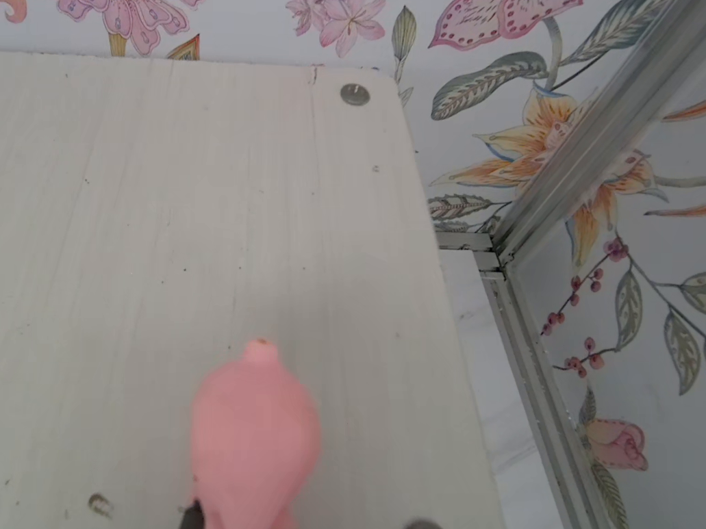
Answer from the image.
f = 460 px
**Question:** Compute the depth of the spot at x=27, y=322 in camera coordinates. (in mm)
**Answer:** 115 millimeters

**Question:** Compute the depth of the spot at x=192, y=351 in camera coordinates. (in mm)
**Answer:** 125 millimeters

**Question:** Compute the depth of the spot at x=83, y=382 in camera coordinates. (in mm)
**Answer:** 111 millimeters

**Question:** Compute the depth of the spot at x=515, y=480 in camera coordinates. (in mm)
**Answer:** 506 millimeters

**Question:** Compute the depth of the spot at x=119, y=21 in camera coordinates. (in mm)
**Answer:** 393 millimeters

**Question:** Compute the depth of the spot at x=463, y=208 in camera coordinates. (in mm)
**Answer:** 674 millimeters

